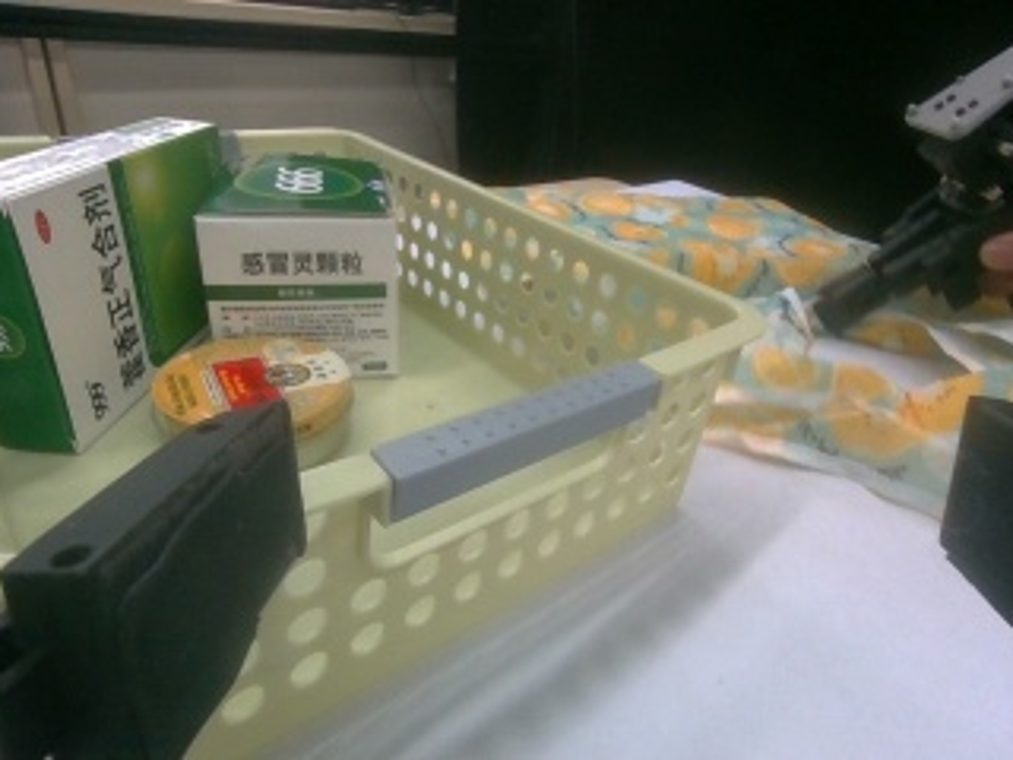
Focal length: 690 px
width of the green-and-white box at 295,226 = 2.9 in
